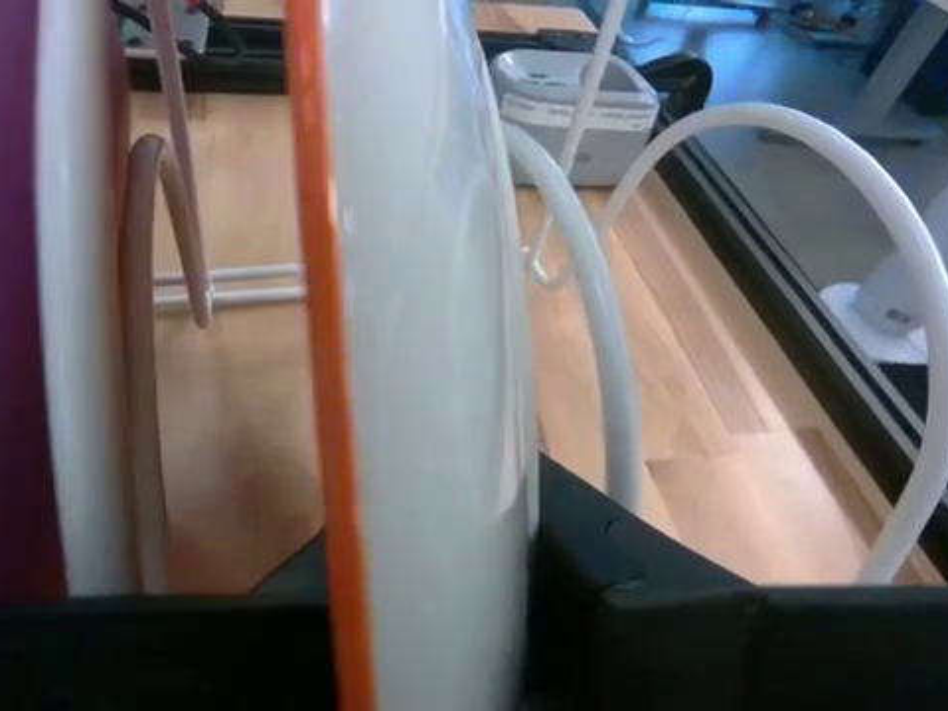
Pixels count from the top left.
Which way, up or down in the wrist camera picture, should the jaws move so they point straight at the orange-patterned plate at (403, 338)? Format: JSON
Answer: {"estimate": "up"}
The orange-patterned plate at (403, 338), left or right of the fingertips, and how much in cm? Format: JSON Use signs: + is right.
Answer: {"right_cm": -1.2}
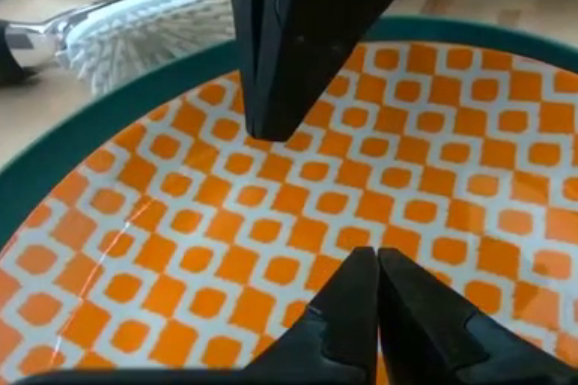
The glossy orange-checked round plate at (526, 208), left or right of the fingertips, and how much in cm? Format: JSON Count right as positive.
Answer: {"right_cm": 5.4}
